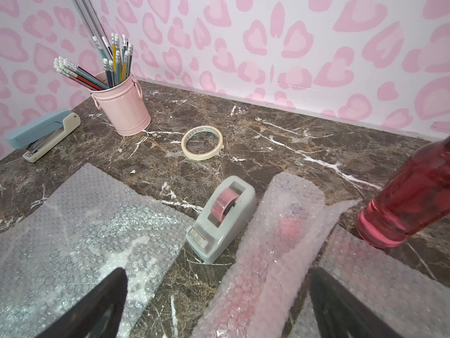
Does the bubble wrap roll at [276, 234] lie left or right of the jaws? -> right
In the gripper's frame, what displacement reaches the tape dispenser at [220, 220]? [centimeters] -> right 0.3, down 8.9 and forward 14.5
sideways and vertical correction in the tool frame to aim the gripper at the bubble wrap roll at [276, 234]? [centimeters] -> right 6.8 and down 7.2
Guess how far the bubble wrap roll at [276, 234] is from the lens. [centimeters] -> 21.9
